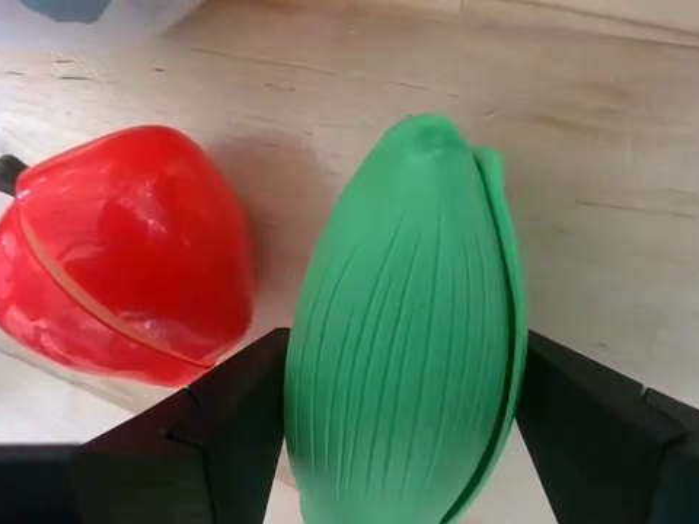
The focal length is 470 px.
Estimate how far from the lens the surface at (243,79) is. Tell me briefly.
The surface at (243,79) sits about 12.3 centimetres away.

Is distance camera to the light green ribbed toy vegetable at pixel (408,315) smaller than 14 centimetres?
yes

depth from camera for the surface at (156,70)
Tell me briefly.
Estimated at 13.2 centimetres.

